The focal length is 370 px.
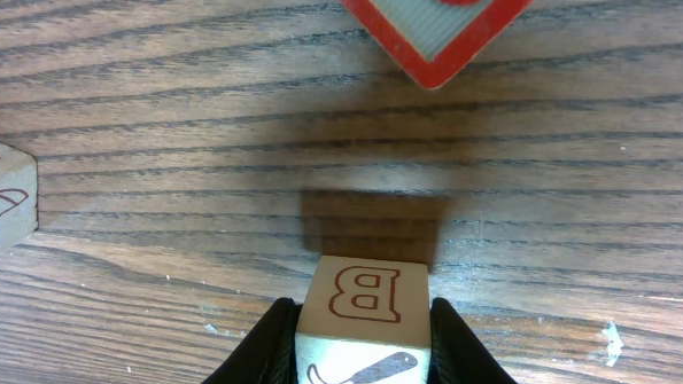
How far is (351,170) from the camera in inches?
3.75

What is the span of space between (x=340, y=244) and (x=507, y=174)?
0.048 metres

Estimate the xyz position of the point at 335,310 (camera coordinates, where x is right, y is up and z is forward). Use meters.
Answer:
(-0.001, -0.027, 0.085)

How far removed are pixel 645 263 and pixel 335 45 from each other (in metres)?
0.095

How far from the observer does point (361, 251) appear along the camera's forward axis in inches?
4.19

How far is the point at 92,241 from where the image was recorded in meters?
0.122

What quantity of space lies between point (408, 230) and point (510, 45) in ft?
0.167

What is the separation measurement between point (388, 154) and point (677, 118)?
0.205 feet

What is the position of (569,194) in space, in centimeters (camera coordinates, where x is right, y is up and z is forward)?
(5.5, -0.1, 8.8)

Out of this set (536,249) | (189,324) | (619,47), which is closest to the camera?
(619,47)

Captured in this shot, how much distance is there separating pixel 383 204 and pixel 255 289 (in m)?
0.052

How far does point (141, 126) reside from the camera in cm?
10.0

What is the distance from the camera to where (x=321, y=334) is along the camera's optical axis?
0.079 meters

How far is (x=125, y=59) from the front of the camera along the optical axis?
0.092 m

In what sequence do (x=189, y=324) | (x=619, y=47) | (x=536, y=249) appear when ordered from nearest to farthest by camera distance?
1. (x=619, y=47)
2. (x=536, y=249)
3. (x=189, y=324)

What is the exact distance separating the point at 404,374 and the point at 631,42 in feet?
0.270

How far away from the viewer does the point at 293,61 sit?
0.085 m

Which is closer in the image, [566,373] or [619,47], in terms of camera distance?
[619,47]

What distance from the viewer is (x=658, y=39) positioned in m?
0.071

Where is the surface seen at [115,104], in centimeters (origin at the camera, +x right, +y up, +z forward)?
(-5.9, 2.3, 9.8)

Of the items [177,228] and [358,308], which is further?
[177,228]

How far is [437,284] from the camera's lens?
10.7 centimetres
